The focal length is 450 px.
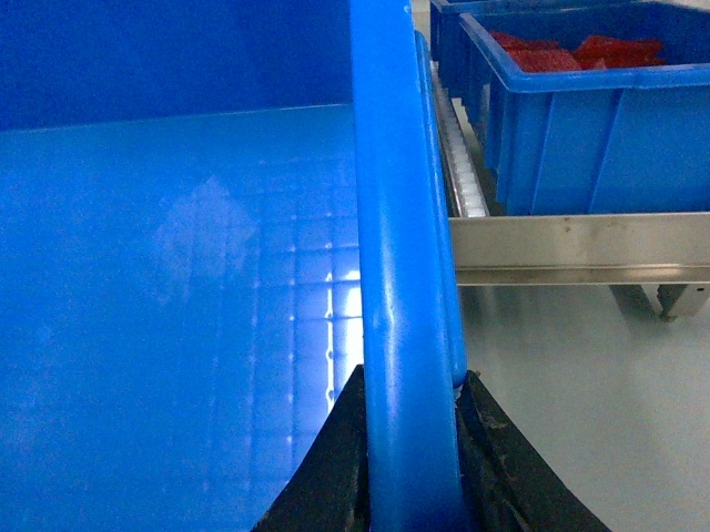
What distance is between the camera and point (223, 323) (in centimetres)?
24.8

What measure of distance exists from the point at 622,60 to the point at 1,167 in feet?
2.907

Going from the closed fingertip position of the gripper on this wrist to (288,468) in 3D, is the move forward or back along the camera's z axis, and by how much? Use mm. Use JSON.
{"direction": "forward", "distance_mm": 105}

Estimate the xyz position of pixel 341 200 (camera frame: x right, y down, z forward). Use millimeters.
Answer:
(-13, -47, 276)

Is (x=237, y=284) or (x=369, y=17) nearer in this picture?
(x=369, y=17)

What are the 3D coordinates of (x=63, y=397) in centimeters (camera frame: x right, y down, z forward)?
(-16.3, 6.7, 24.0)

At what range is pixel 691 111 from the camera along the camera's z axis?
42.9 centimetres

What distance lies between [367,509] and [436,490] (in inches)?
0.45

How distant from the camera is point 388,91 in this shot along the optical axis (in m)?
0.099

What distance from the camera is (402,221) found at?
0.288ft

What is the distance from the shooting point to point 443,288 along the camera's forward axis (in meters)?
0.084

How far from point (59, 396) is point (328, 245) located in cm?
17.0

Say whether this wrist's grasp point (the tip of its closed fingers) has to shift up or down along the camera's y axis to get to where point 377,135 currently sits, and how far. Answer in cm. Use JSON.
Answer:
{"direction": "up", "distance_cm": 5.3}

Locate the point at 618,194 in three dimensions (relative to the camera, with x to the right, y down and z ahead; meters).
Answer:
(0.282, -0.089, 0.487)

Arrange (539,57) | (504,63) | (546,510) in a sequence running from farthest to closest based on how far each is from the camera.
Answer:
(539,57), (504,63), (546,510)

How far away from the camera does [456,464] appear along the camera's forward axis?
0.235ft

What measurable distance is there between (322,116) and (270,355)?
0.543 feet

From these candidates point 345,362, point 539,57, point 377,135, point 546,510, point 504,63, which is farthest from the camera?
point 539,57

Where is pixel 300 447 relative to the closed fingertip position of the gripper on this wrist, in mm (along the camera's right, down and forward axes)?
(-40, 62, 117)

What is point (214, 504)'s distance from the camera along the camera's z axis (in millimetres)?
213

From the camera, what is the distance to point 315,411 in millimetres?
226

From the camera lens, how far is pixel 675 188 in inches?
18.90

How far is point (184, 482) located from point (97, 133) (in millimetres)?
248

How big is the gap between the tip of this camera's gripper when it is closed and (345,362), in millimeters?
136

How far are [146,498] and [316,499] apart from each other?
0.651 feet

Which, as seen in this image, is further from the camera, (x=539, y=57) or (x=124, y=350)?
(x=539, y=57)

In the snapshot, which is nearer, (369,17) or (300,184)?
(369,17)
